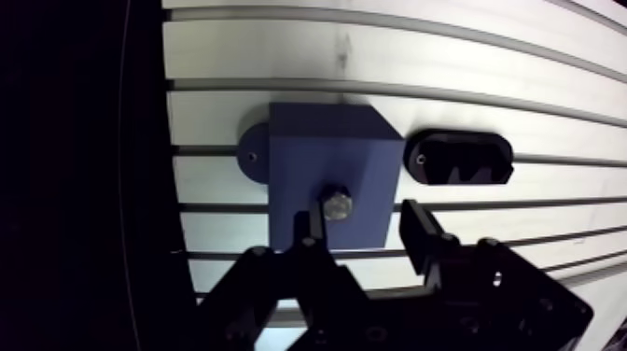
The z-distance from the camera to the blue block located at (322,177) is 19.7 cm.
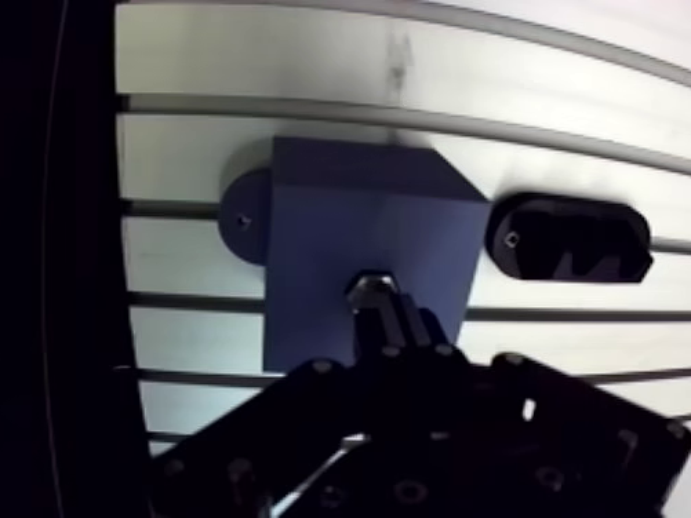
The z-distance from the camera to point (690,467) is 38.3 cm.
